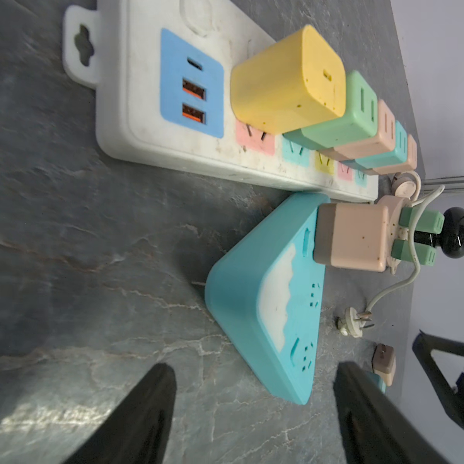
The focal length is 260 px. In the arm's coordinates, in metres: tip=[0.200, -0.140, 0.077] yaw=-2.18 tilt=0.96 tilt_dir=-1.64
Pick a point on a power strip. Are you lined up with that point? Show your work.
Power strip: pixel (166, 123)
Spot straight below the gripper: (157, 330)
Error right in the picture ≈ -0.011 m (as if seen from straight overhead; perspective puts the point's pixel right of the landing spot)
Error up in the picture ≈ 0.090 m
Picture right, in the arm's axes = (cos(yaw), sin(yaw)) = (cos(-2.18), sin(-2.18)) = (-0.572, -0.820)
Picture up, in the arm's axes = (-sin(yaw), cos(yaw)) = (0.820, -0.572)
Move = error right × picture right + error up × picture up = -0.011 × (-0.572, -0.820) + 0.090 × (0.820, -0.572) = (0.080, -0.042) m
Goal = tip + move = (0.200, -0.140) + (0.080, -0.042) = (0.280, -0.182) m
Length of the move = √(0.080² + (-0.042)²) = 0.090 m
Lined up (within 0.02 m)? 0.090 ≥ 0.02, so no
